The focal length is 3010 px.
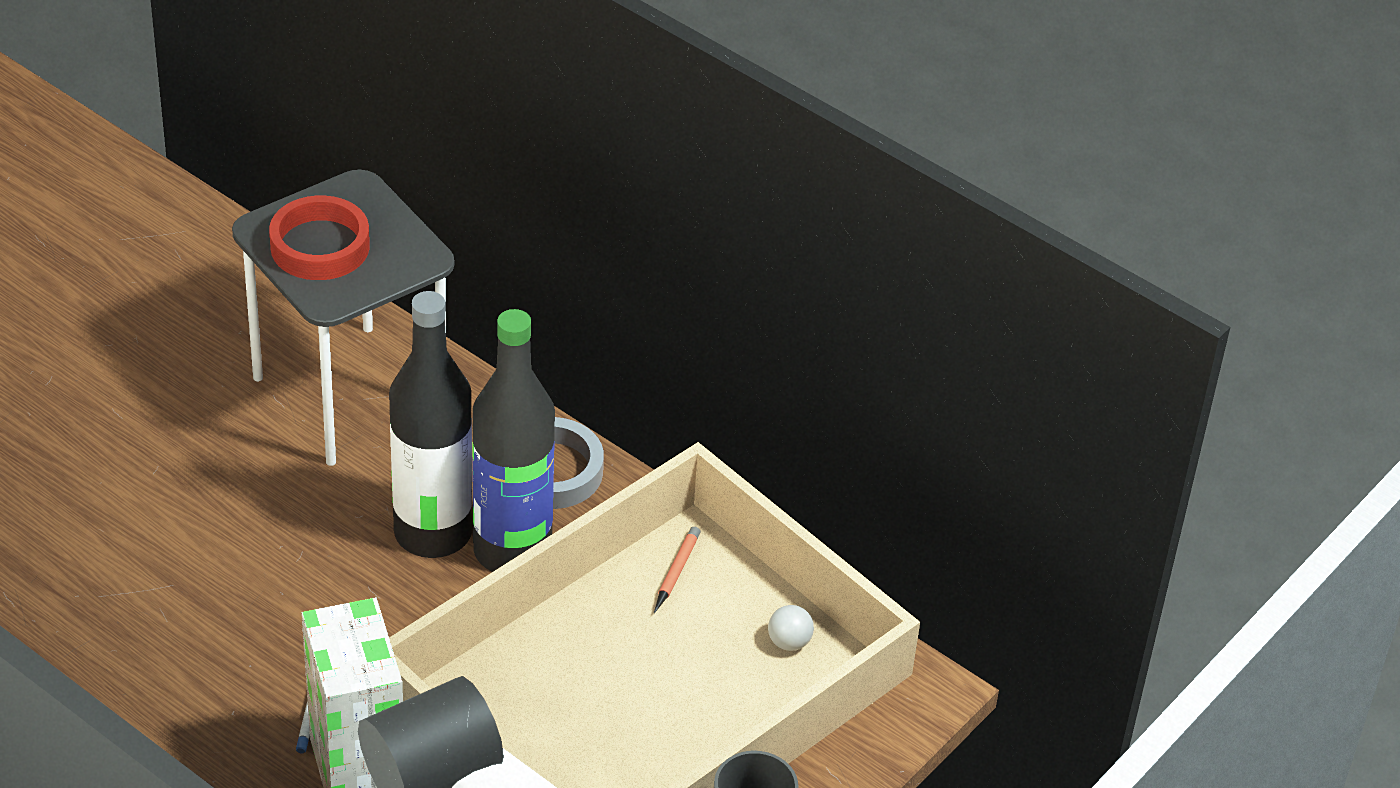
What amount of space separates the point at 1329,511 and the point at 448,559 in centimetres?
157.0

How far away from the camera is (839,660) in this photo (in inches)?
110.76

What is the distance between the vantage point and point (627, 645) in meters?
2.813

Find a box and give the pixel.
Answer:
[346, 685]

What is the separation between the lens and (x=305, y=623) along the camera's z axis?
101.86 inches

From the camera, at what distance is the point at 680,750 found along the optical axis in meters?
2.729

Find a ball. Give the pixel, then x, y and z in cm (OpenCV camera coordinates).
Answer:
[790,627], at (8.4, 21.7, 278.9)

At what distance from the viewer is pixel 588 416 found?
353.1 centimetres

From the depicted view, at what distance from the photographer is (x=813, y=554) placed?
2.820 meters

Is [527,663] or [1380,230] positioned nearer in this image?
[527,663]

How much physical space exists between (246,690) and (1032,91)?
7.235 ft

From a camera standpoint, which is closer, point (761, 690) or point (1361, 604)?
point (1361, 604)

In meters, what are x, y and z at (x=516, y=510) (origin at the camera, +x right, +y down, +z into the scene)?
(-0.171, 0.109, 2.806)

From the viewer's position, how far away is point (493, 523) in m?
2.825

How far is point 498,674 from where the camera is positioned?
2781 mm

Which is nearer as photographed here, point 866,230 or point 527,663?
point 527,663

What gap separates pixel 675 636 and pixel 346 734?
38.0cm

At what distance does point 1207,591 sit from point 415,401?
59.17 inches

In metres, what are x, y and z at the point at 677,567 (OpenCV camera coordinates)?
(-0.021, 0.166, 2.871)
